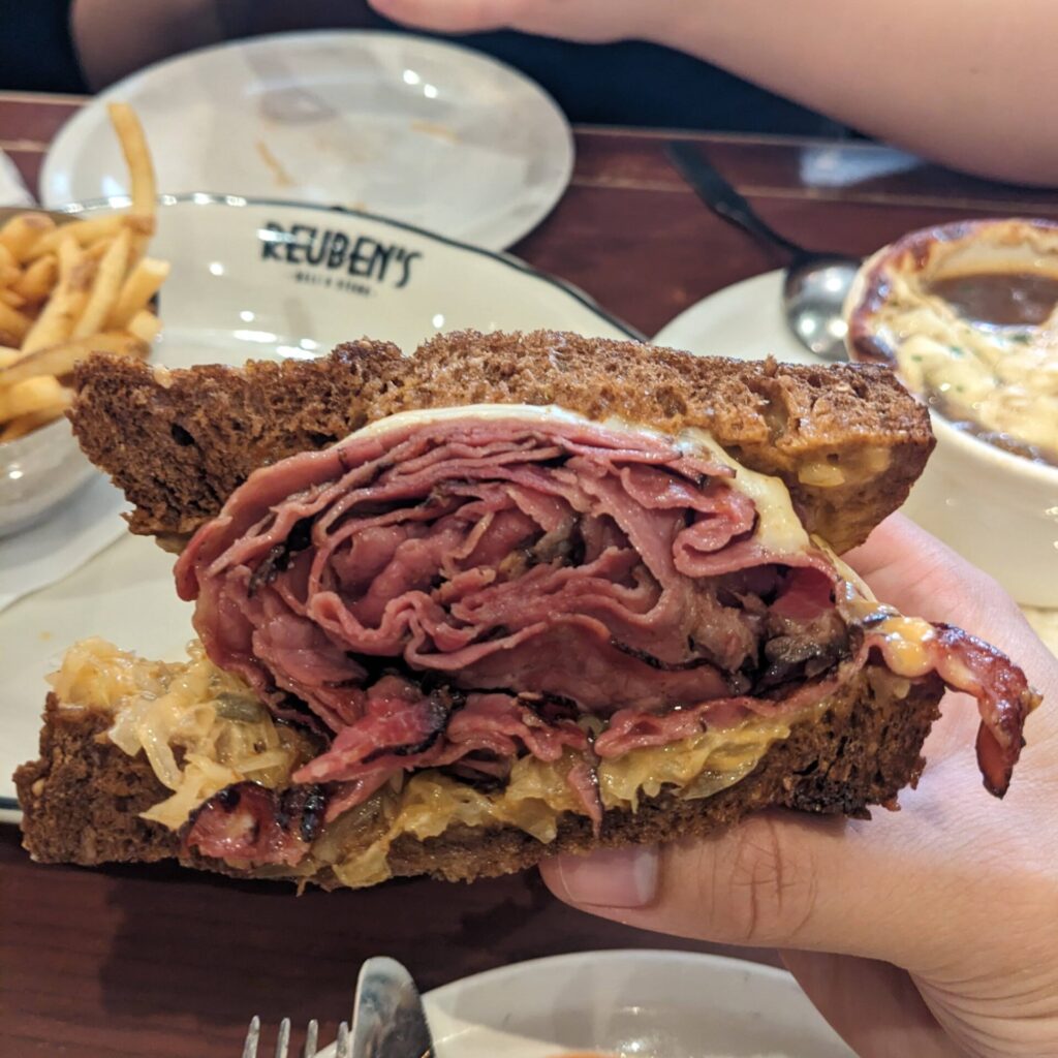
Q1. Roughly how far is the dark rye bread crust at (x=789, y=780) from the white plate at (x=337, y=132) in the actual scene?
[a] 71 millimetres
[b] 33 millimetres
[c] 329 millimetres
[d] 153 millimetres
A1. [c]

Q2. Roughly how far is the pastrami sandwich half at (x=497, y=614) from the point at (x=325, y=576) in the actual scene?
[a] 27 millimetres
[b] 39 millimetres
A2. [a]

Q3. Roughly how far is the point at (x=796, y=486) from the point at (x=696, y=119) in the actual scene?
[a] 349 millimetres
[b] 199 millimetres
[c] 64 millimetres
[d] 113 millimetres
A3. [a]

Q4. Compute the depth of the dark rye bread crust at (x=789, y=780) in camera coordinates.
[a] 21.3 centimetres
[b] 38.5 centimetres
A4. [a]

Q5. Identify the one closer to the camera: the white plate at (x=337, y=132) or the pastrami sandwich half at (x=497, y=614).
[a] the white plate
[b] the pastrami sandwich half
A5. [b]

